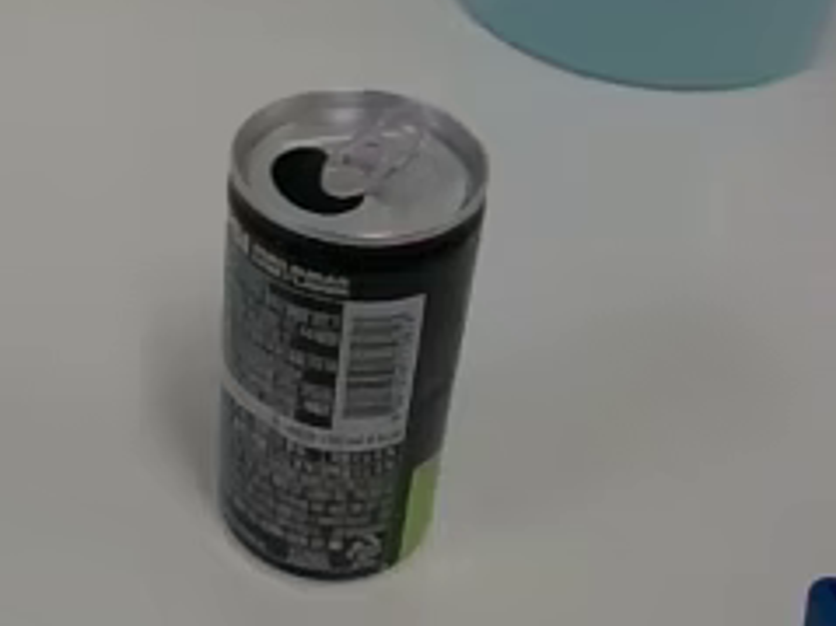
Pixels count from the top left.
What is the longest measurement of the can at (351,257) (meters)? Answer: 0.111 m.
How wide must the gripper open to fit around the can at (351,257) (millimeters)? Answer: 49 mm.
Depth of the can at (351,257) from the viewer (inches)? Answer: 10.2 in.
